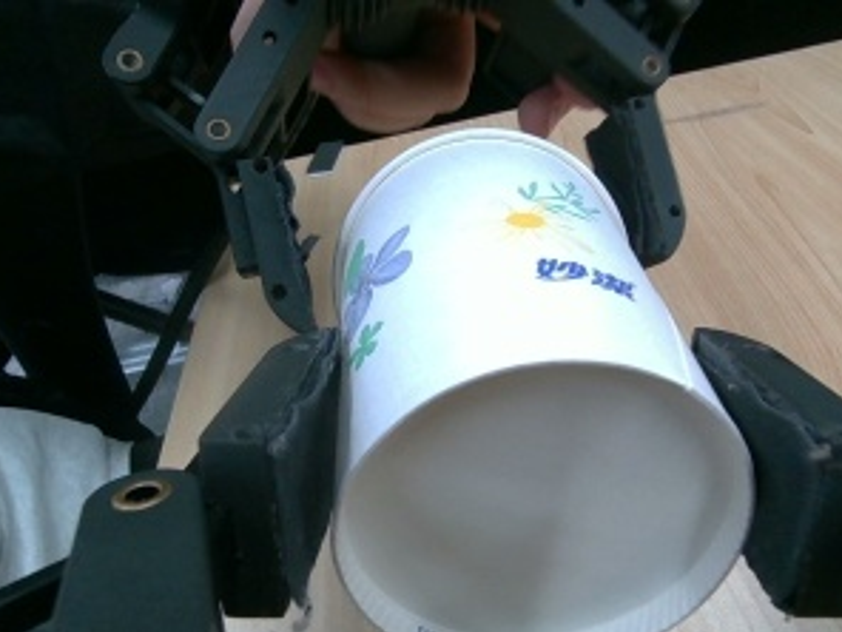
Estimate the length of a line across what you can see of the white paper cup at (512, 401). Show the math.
Physical span ~ 4.5 cm
Edges: (345, 401), (715, 401)
Span in pixels = 715 - 345 = 370 px
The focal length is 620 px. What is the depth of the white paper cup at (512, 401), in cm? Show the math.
Distance from the camera = focal length * physical span / span in pixels = 620 * 4.5 / 370 = 7.5 cm
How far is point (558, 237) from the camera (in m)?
0.086
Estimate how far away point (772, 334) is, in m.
0.285
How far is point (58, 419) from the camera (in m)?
0.367
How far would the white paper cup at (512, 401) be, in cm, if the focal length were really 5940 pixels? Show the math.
Distance from the camera = focal length * physical span / span in pixels = 5940 * 4.5 / 370 = 72.2 cm
